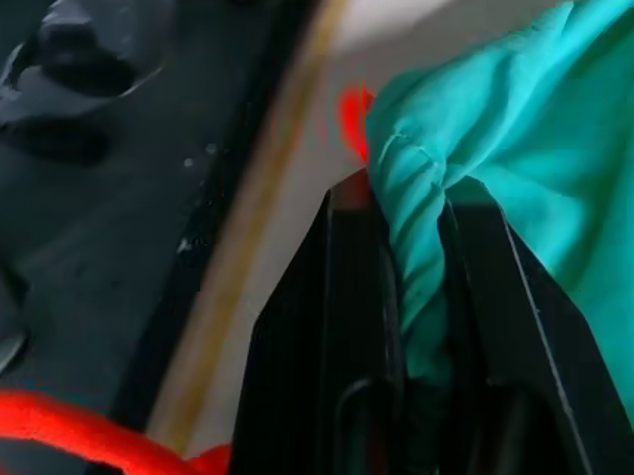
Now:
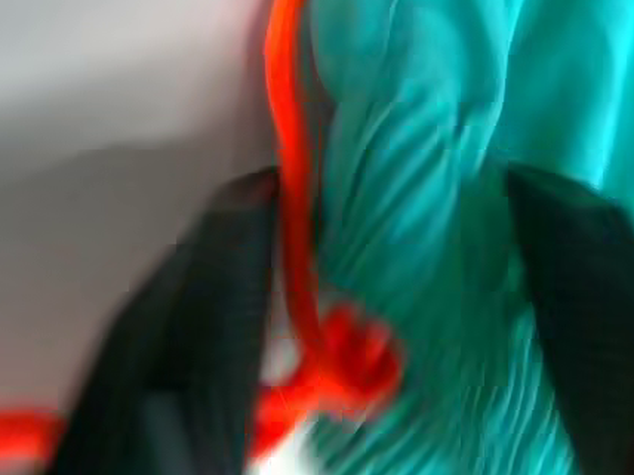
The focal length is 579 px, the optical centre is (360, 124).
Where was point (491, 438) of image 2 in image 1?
out of view
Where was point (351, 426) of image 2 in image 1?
out of view
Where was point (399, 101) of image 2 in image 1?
moved
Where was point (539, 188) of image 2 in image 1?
on the gripper
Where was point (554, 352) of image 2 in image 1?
on the gripper
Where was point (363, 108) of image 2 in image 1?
moved
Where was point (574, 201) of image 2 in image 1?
on the gripper
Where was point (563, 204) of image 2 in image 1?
on the gripper
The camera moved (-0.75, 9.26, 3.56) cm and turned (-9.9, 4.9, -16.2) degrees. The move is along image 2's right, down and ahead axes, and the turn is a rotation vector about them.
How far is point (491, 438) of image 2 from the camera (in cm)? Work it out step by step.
In image 1: out of view, so can't triangulate
Depth ≈ 8.6 cm
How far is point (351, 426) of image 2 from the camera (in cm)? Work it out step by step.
In image 1: out of view, so can't triangulate
Depth ≈ 8.8 cm
